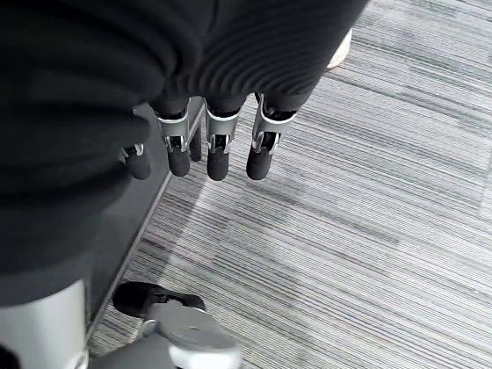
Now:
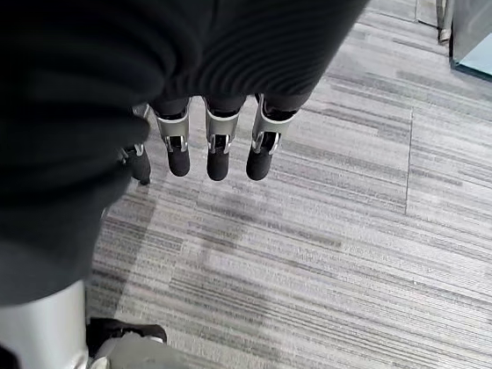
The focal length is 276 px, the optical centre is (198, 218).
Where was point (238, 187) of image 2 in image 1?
[291, 171]
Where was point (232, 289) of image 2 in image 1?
[274, 273]
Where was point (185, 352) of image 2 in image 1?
[221, 326]
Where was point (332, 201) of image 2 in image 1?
[395, 195]
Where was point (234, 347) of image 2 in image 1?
[269, 328]
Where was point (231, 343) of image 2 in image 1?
[267, 325]
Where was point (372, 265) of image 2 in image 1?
[430, 268]
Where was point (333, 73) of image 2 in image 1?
[414, 53]
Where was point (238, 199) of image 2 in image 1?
[290, 184]
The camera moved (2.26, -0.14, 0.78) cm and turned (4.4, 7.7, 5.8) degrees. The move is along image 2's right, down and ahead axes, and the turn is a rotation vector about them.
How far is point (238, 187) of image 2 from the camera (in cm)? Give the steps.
Same point in image 1: (291, 171)
Lens distortion: small
Without the rotation = (291, 171) rotated by (-4.4, -7.7, -5.8) degrees = (247, 187)
Shift in x = 247 - 238 = 9 px, too small to triangulate
Depth: about 63.8 cm
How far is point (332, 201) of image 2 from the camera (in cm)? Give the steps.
Same point in image 1: (395, 195)
Lens distortion: small
Without the rotation = (395, 195) rotated by (-4.4, -7.7, -5.8) degrees = (341, 201)
Shift in x = 341 - 332 = 9 px, too small to triangulate
Depth: about 62.1 cm
